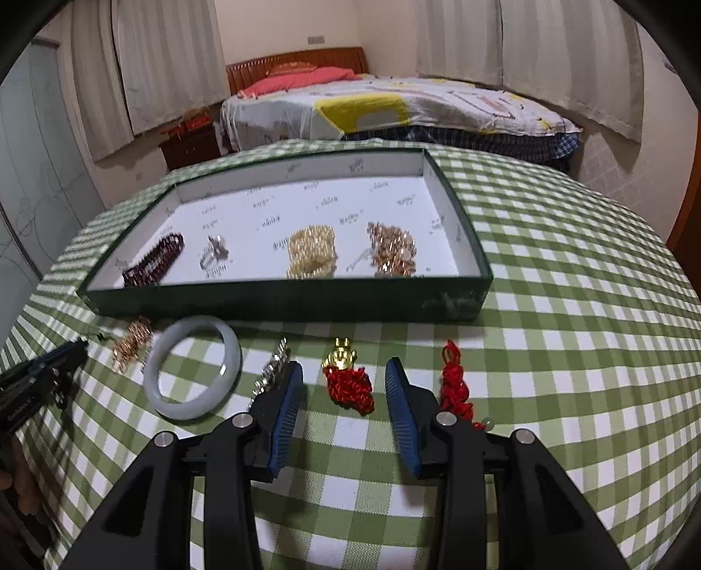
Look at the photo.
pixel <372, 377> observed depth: 5 inches
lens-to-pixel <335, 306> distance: 6 inches
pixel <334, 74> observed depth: 67 inches
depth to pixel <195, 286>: 5 inches
